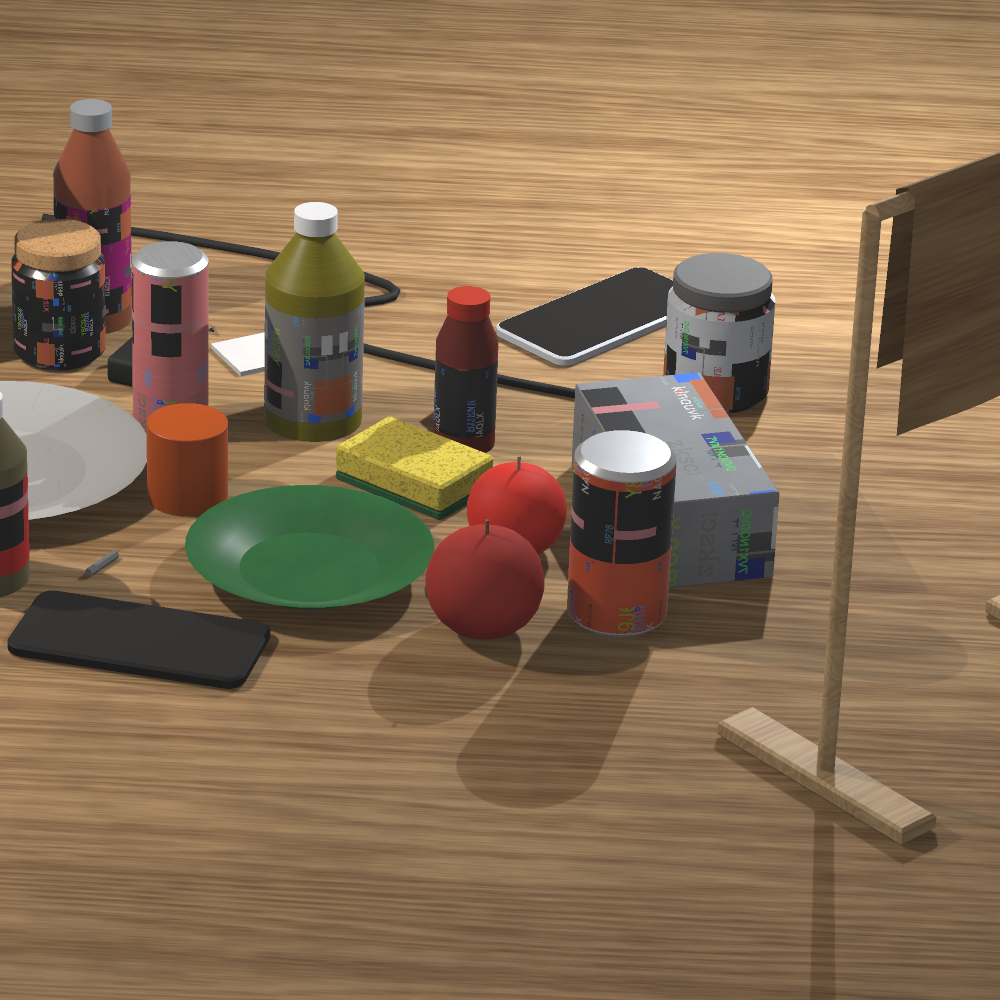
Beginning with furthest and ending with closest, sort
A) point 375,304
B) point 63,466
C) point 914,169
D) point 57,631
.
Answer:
point 914,169, point 375,304, point 63,466, point 57,631

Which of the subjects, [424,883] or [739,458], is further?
[739,458]

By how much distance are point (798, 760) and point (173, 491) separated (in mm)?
510

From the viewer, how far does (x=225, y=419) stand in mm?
2874

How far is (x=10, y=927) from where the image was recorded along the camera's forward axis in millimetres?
2440

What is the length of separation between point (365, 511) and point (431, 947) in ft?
1.62

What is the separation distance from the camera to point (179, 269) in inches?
114.36

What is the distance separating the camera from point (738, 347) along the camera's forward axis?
300.2 centimetres

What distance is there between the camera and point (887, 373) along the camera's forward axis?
309.8 cm

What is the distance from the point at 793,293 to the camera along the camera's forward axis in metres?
3.21

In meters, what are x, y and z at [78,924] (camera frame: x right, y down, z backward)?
(-0.244, 0.246, -2.445)

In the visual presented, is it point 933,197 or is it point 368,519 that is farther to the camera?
point 368,519

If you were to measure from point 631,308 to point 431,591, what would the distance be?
503 millimetres

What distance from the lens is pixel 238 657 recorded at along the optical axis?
8.850 ft

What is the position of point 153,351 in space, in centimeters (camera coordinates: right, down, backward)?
(-24.1, -10.3, -293.2)

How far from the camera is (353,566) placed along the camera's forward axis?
9.231 feet

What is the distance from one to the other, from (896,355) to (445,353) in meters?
0.51
